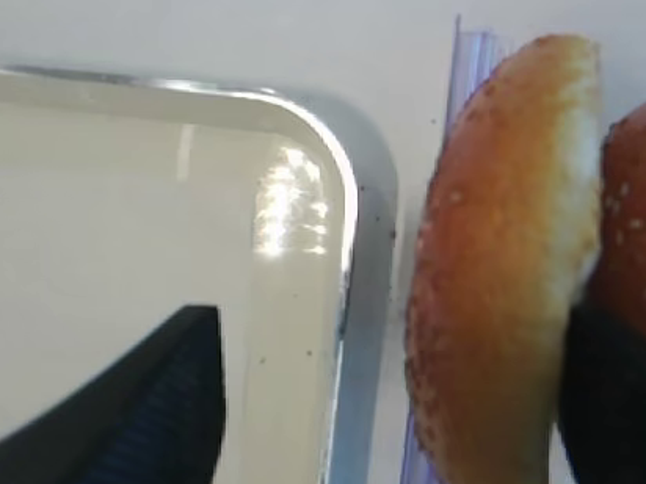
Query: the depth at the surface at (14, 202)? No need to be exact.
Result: 24 cm.
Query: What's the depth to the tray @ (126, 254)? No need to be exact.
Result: 23 cm.
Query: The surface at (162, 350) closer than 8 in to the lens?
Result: Yes.
